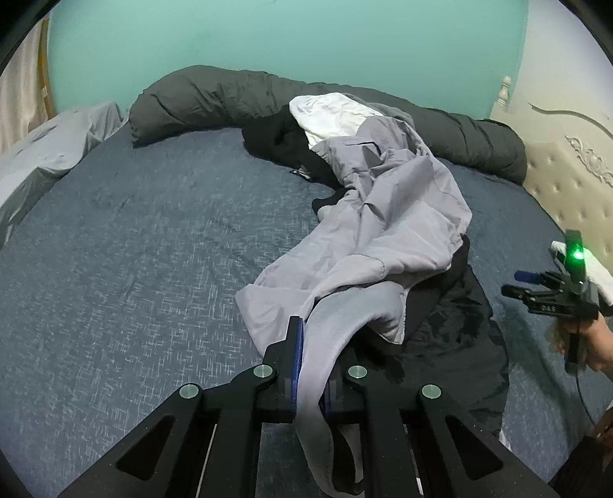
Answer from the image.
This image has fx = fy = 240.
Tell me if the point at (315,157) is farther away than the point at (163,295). yep
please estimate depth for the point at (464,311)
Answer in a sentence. It's roughly 12.0 in from the lens.
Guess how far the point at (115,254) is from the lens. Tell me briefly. About 12.1 in.
